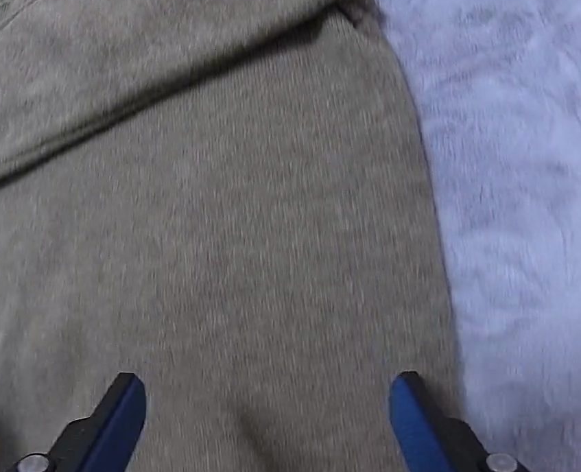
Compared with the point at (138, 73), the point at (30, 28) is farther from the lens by 3.9 centimeters.
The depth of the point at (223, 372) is 14.1 centimeters.
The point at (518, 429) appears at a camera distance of 10.6 centimeters.
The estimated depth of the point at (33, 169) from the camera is 19.5 centimeters.
